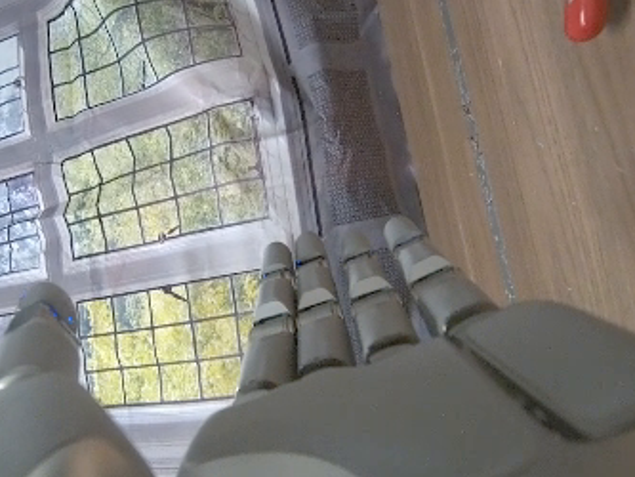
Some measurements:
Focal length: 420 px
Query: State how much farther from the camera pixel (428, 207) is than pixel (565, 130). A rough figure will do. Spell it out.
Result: thirty-six centimetres
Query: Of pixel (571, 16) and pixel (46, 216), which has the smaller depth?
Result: pixel (571, 16)
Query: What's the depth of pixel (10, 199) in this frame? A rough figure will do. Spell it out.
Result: sixty-nine centimetres
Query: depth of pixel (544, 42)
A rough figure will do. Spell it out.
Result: twenty-six centimetres
